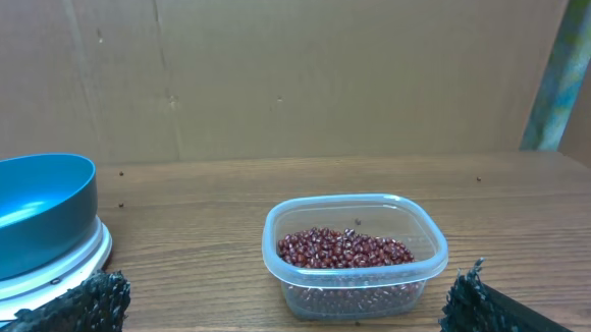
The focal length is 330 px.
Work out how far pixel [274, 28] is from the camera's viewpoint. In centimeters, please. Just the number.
53.7
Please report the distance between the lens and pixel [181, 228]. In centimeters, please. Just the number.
42.6
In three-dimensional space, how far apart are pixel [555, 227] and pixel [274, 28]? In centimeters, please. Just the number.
48.8
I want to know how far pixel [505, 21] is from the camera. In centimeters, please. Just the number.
54.6
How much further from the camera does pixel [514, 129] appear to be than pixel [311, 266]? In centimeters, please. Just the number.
32.8
